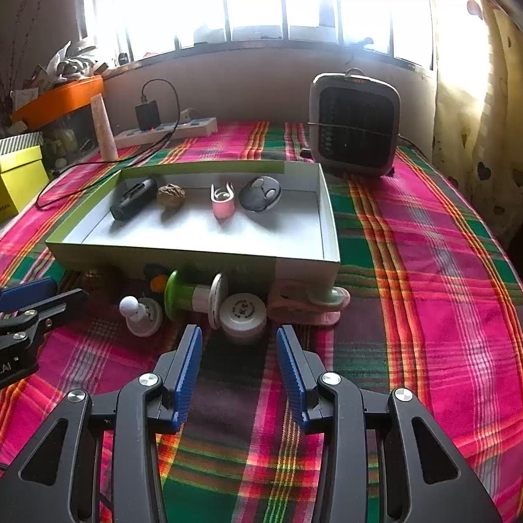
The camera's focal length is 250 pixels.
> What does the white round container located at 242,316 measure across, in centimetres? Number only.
2.6
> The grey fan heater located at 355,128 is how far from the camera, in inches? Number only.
9.3
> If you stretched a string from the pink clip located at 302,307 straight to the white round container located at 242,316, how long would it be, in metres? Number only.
0.034
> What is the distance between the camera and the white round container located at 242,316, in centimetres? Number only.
13.5
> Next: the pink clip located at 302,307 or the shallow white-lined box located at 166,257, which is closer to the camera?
pink clip
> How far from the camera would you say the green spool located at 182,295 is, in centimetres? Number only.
14.3
